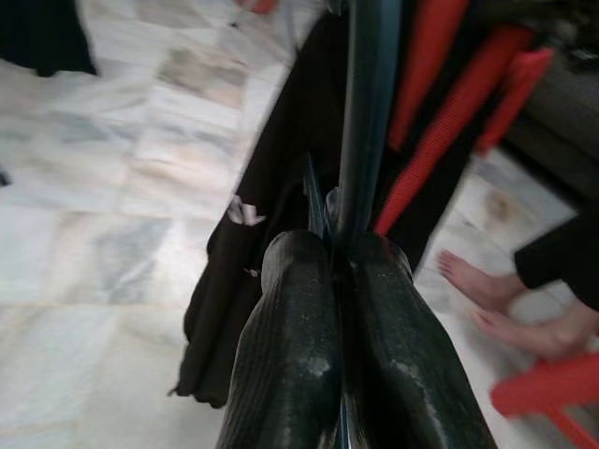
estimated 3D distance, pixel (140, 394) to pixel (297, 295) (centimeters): 73.2
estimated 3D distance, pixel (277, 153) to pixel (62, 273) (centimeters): 75.5
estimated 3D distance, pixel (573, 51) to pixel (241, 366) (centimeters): 15.9
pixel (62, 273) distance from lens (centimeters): 76.0
